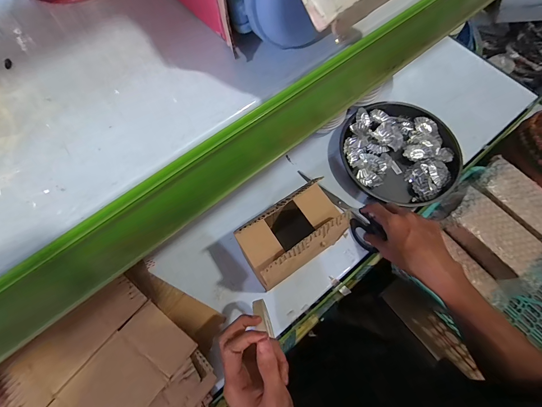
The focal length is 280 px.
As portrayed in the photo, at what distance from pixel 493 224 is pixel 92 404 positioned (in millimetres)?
638

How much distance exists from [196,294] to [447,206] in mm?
526

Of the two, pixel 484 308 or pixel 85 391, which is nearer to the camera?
pixel 85 391

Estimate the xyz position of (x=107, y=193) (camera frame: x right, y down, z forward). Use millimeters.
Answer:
(-68, -4, 118)

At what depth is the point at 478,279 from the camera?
0.499 metres

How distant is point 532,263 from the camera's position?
46.6 centimetres

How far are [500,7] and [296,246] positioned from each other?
2045mm

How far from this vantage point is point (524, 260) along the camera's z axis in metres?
0.467

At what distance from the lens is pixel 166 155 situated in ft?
0.403

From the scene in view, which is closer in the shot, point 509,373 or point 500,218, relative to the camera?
point 509,373

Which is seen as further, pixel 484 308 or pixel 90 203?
pixel 484 308

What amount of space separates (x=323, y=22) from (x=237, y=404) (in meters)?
0.308

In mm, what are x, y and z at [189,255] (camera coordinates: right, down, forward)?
(-137, 86, 471)

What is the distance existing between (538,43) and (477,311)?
5.933 ft

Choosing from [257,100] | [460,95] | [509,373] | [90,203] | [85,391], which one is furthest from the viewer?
[460,95]

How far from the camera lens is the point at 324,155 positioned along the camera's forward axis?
1.757 feet

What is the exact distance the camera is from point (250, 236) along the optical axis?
35.5cm

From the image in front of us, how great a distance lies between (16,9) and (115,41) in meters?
0.069

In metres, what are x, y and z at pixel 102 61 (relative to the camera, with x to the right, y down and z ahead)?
(-0.089, -0.075, 0.148)

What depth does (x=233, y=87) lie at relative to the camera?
5.46 inches

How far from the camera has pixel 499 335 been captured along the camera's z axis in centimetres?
34.6

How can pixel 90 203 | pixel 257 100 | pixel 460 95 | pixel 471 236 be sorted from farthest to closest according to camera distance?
pixel 460 95 > pixel 471 236 > pixel 257 100 > pixel 90 203

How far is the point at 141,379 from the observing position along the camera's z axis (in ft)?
0.978
